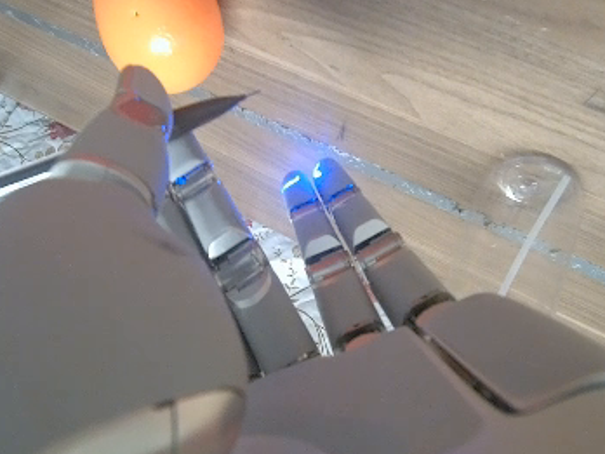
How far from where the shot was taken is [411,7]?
0.212m

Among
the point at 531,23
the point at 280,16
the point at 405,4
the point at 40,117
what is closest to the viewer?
the point at 531,23

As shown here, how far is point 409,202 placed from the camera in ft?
1.183

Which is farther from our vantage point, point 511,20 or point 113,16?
point 113,16

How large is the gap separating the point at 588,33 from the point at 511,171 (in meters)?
0.096

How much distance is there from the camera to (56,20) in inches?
15.42

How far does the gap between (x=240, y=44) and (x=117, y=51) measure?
90 millimetres

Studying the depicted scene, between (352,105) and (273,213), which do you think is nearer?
(352,105)

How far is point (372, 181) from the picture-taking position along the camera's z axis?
36.2 cm

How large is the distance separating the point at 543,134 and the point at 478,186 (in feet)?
0.218

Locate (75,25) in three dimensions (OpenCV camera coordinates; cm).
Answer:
(-21.8, -17.5, 38.2)

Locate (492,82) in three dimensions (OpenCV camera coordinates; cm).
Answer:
(10.3, -7.1, 22.4)

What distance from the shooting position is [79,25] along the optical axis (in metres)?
0.380

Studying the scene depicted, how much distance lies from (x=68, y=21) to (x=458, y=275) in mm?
459

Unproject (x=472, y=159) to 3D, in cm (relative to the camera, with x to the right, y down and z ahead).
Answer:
(11.6, -4.2, 28.0)

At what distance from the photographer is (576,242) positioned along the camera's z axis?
0.982ft

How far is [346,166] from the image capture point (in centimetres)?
35.9

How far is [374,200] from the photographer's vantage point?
38.6 cm

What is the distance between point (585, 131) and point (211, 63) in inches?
8.60

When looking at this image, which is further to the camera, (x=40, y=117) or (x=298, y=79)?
(x=40, y=117)

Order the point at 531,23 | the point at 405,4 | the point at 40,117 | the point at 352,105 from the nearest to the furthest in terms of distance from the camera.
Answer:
the point at 531,23 < the point at 405,4 < the point at 352,105 < the point at 40,117

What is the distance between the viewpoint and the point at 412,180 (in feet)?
1.089

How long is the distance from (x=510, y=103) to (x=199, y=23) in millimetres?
182
